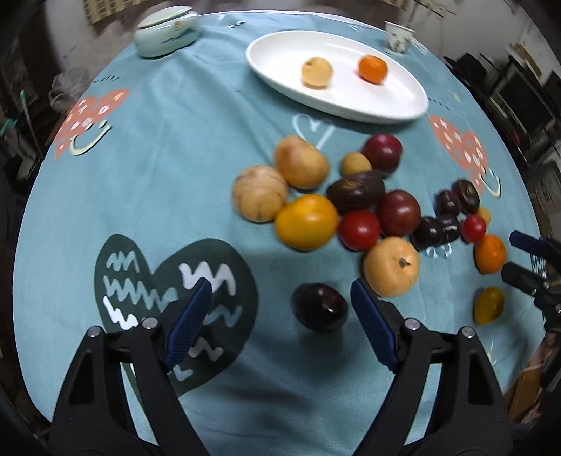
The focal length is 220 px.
- Tell me the distance from the camera to the dark plum @ (320,307). Give it in meters.
- Approx. 0.118 metres.
- Does the teal cloth @ (182,168) or the white plate @ (276,59) sit farther from the camera?
- The white plate.
- How far away from the viewer does the spot at (291,173) sit, in meters?
- Approx. 0.149 metres.
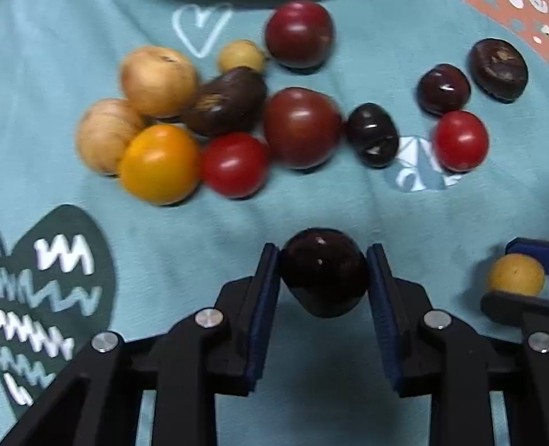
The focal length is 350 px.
- Tell me the distance from the camera to the red tomato @ (462,140). Give it in meters.
- Approx. 0.150 metres.
- Does the spot at (138,268) or the dark plum @ (324,279) sit farther from the camera?
- The spot at (138,268).
- How far away from the viewer does the spot at (77,368) sit, in meters?
- Approx. 0.065 metres.
